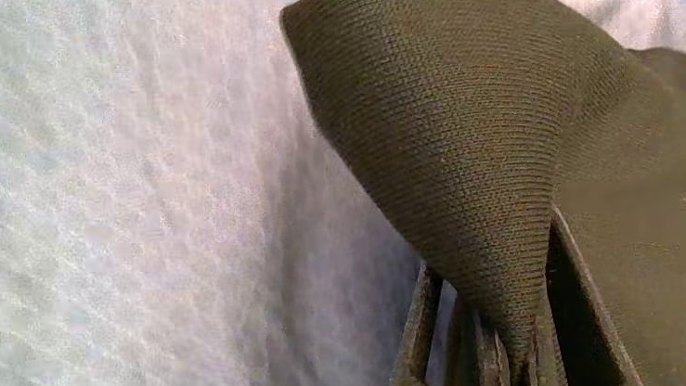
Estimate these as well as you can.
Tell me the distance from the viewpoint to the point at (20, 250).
I'd say 16 cm.
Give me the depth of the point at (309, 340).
About 17 cm.
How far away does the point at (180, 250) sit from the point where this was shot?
It's roughly 17 cm from the lens.
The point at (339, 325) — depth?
I'd say 18 cm.
